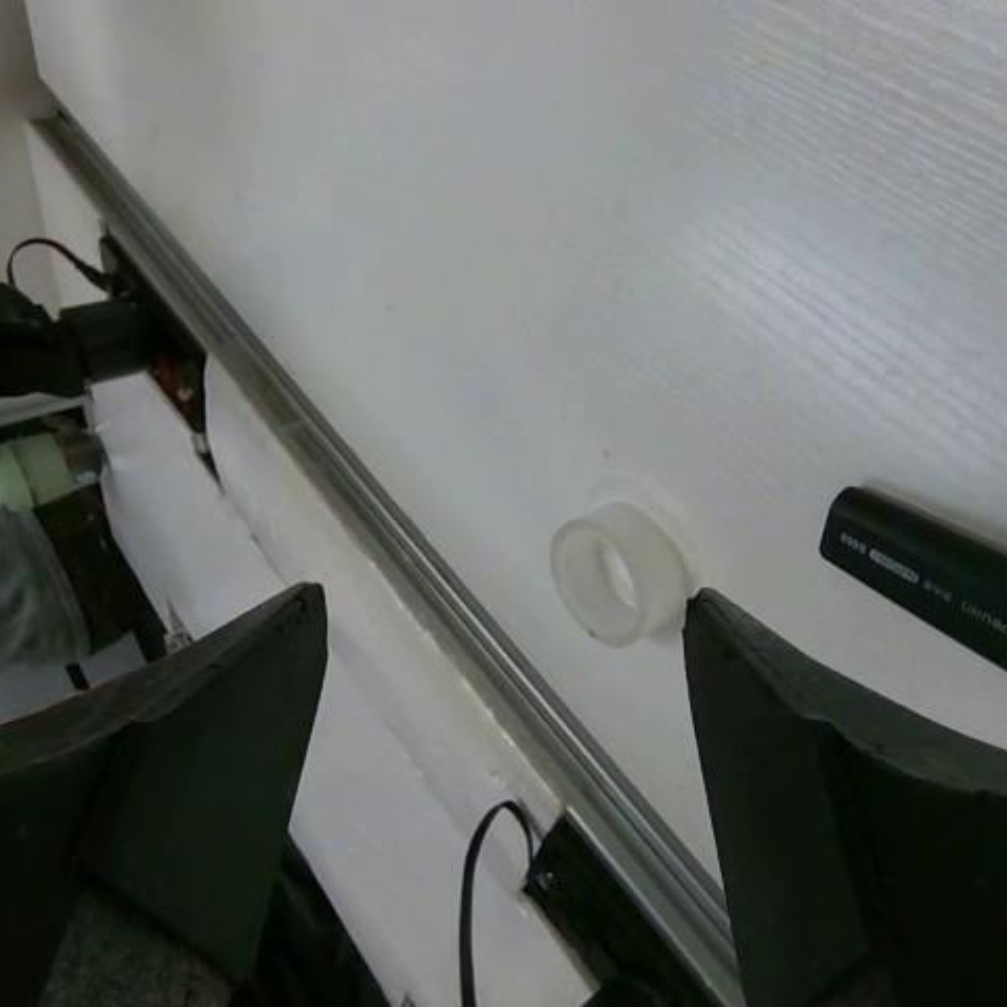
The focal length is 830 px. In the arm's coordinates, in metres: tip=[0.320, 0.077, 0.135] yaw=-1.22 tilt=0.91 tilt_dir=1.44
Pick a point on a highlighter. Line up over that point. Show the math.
Highlighter: at (989, 609)
Where the gripper would land: (859, 426)
Gap right in the picture ≈ 0.047 m
Gap up in the picture ≈ -0.028 m
Picture right, in the arm's axes = (cos(yaw), sin(yaw)) = (cos(-1.22), sin(-1.22)) = (0.344, -0.939)
Picture up, in the arm's axes = (-sin(yaw), cos(yaw)) = (0.939, 0.344)
Move = gap right × picture right + gap up × picture up = 0.047 × (0.344, -0.939) + (-0.028) × (0.939, 0.344) = (-0.010, -0.054) m
Goal = tip + move = (0.320, 0.077) + (-0.010, -0.054) = (0.310, 0.023) m
Length of the move = √((-0.010)² + (-0.054)²) = 0.055 m
Lined up before the move (within 0.02 m)? 0.055 ≥ 0.02, so no
